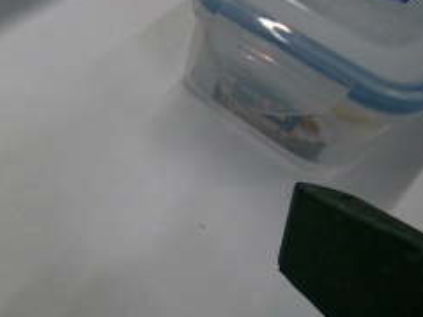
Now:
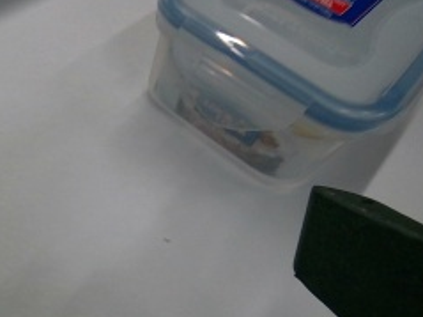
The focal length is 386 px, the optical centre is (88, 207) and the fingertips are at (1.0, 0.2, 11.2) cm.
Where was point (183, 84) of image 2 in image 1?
[220, 69]
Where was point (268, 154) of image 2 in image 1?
[308, 140]
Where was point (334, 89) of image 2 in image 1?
[382, 70]
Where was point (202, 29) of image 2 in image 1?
[240, 13]
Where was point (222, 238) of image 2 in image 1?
[258, 224]
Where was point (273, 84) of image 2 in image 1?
[314, 67]
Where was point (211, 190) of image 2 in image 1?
[248, 176]
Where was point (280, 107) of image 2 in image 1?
[321, 90]
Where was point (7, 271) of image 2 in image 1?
[45, 256]
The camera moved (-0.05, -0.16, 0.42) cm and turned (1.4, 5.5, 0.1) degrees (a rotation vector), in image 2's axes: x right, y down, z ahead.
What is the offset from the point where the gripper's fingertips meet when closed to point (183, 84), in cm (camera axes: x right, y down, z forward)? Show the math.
In image 1: (220, 69)
Lens distortion: small
Without the rotation = (220, 69) rotated by (-1.4, -5.5, -0.1) degrees = (179, 83)
Parallax in x = 179 - 183 = -4 px, too small to triangulate
Depth by eye ≈ 15.5 cm
Right of the camera = (x - centre x) · depth / focal length = (183 - 88) · 15.5 / 386 = 3.8 cm
Down from the camera = (y - centre y) · depth / focal length = (84 - 207) · 15.5 / 386 = -4.9 cm
Offset = (right, down, depth) - fingertips = (3.8, -4.9, 15.5) - (1.0, 0.2, 11.2) = (2.8, -5.1, 4.3) cm
Is that point where the fingertips would close? no
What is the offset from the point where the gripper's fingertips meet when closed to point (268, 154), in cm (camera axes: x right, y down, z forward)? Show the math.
In image 1: (308, 140)
Lens distortion: small
Without the rotation = (308, 140) rotated by (-1.4, -5.5, -0.1) degrees = (261, 152)
Parallax in x = 261 - 268 = -7 px, too small to triangulate
Depth by eye ≈ 15.1 cm
Right of the camera = (x - centre x) · depth / focal length = (268 - 88) · 15.1 / 386 = 7.0 cm
Down from the camera = (y - centre y) · depth / focal length = (154 - 207) · 15.1 / 386 = -2.1 cm
Offset = (right, down, depth) - fingertips = (7.0, -2.1, 15.1) - (1.0, 0.2, 11.2) = (6.0, -2.3, 3.9) cm
Is that point where the fingertips would close? no
